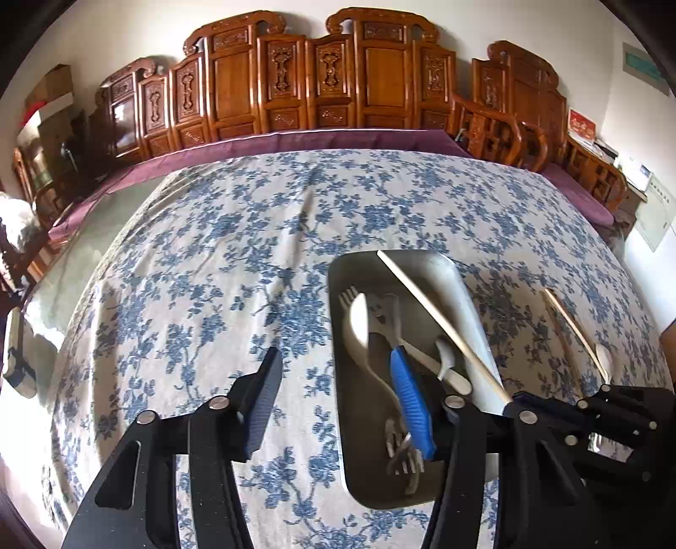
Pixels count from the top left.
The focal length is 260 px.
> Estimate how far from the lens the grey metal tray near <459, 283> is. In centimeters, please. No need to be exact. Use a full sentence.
In this image, the depth of the grey metal tray near <459, 283> is roughly 22 cm.
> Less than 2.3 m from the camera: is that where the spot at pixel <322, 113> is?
yep
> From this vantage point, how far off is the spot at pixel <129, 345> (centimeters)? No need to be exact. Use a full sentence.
The spot at pixel <129, 345> lies at roughly 23 cm from the camera.
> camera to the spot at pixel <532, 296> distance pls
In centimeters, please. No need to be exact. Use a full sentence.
From the lens, the spot at pixel <532, 296> is about 27 cm away.
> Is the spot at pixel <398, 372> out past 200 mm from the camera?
nope
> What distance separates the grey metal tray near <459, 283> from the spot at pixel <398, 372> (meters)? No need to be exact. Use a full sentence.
The straight-line distance between the grey metal tray near <459, 283> and the spot at pixel <398, 372> is 0.15 m.
